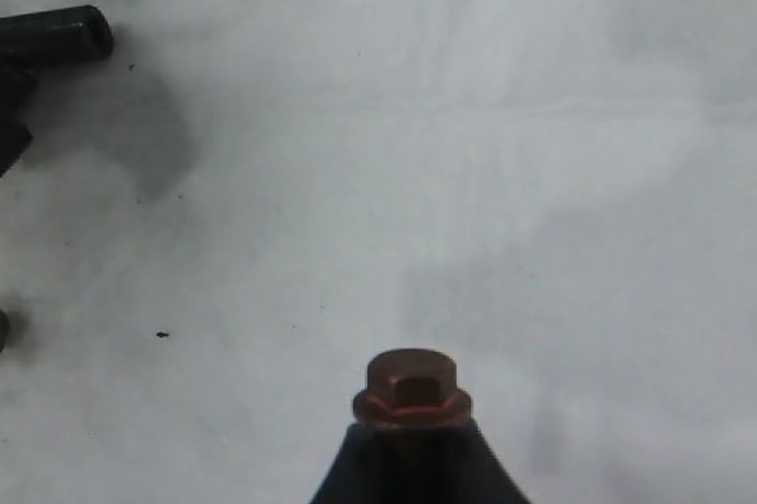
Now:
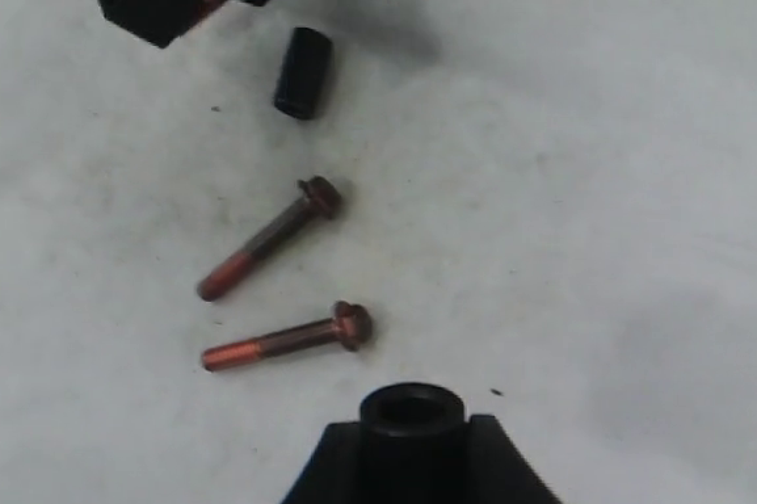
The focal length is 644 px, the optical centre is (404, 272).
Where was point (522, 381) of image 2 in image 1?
[190, 310]
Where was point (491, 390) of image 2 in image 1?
[157, 334]
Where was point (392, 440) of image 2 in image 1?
moved
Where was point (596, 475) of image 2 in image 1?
[293, 374]
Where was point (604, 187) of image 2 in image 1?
[196, 73]
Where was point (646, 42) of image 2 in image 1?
out of view
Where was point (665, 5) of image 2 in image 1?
out of view
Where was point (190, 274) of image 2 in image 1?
out of view
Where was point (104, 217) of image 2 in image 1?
out of view
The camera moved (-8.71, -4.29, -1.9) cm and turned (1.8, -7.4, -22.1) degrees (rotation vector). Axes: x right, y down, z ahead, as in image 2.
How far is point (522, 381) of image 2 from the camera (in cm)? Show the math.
Same point in image 1: (190, 310)
Lens distortion: small
Corrected for the turn = (190, 310) rotated by (-1.8, 7.4, 22.1) degrees = (275, 263)
Parallax in x = 275 - 522 = -247 px
Pixels from centre = 275 - 404 = -129 px
Depth = (focal length * move right - pixels from centre * move ahead) / parallax = (644 * (-8.71) - (-129) * (-1.9)) / (-247) = (-5609.24 - 245.1) / (-247) = -5854.34 / (-247) = 23.7 cm
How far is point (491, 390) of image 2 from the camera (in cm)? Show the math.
Same point in image 1: (157, 334)
Lens distortion: small
Corrected for the turn = (157, 334) rotated by (-1.8, 7.4, 22.1) degrees = (238, 273)
Parallax in x = 238 - 491 = -253 px
Pixels from centre = 238 - 404 = -166 px
Depth = (focal length * move right - pixels from centre * move ahead) / parallax = (644 * (-8.71) - (-166) * (-1.9)) / (-253) = (-5609.24 - 315.4) / (-253) = -5924.64 / (-253) = 23.4 cm
